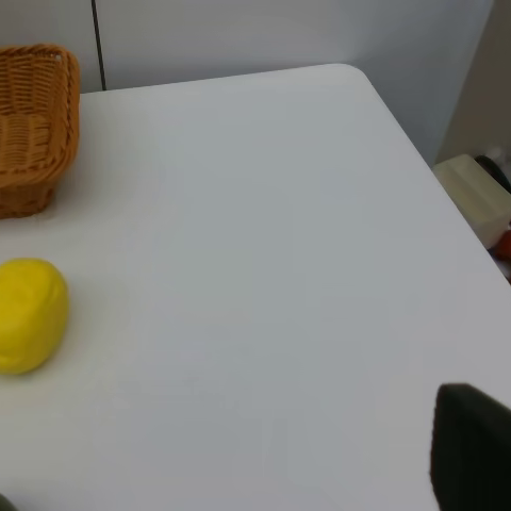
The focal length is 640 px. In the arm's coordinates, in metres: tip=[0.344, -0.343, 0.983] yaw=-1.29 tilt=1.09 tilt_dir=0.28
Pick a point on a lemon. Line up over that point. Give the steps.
Lemon: pixel (16, 315)
Going straight down, the gripper lands: below the image
Offset right in the image: about -0.108 m
Offset up in the image: about 0.180 m
Image right, in the arm's axes = (cos(yaw), sin(yaw)) = (cos(-1.29), sin(-1.29)) = (0.277, -0.961)
Image up, in the arm's axes = (-sin(yaw), cos(yaw)) = (0.961, 0.277)
Move = offset right * image right + offset up * image up = -0.108 * (0.277, -0.961) + 0.180 * (0.961, 0.277) = (0.143, 0.154) m
Target = tip + move = (0.344, -0.343) + (0.143, 0.154) = (0.487, -0.189) m
Length of the move = sqrt(0.143^2 + 0.154^2) = 0.210 m
Already lined up (within 0.02 m)? 0.210 >= 0.02, so no
